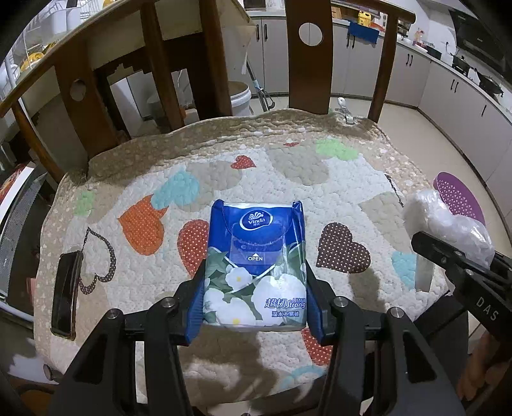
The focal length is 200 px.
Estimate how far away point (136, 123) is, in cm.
129.8
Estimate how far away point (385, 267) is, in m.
0.208
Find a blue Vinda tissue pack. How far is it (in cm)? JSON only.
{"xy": [255, 276], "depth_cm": 9.2}
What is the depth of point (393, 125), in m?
1.216
